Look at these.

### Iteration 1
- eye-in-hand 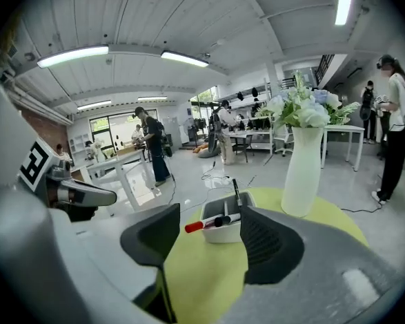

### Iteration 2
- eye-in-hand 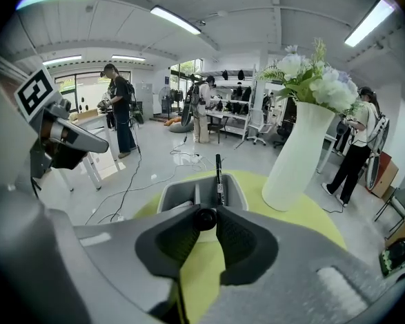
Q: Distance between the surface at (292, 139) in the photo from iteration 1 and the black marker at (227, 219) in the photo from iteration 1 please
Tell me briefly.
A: Around 2.78m.
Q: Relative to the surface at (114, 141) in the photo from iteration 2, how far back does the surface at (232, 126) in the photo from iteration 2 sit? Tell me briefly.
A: About 0.97m.
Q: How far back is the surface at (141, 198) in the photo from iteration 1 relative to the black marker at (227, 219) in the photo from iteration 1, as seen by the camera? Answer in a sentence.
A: I'd say 1.43m.
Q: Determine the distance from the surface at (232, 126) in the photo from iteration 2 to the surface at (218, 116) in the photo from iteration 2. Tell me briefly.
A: ~1.32m
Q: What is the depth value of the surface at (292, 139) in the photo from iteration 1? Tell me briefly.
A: Looks like 1.94m.
